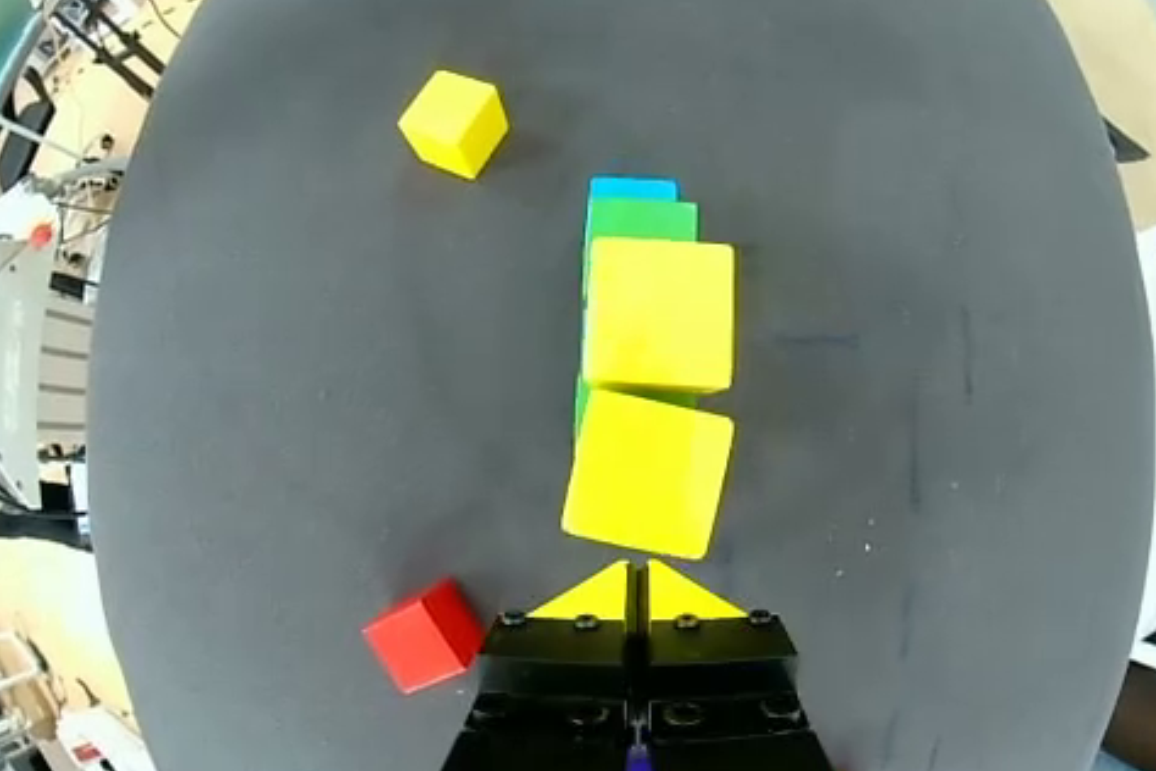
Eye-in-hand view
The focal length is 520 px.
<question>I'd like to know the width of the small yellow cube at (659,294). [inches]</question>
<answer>Around 1.1 inches</answer>
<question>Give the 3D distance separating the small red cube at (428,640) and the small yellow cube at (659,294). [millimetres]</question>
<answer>Around 140 millimetres</answer>
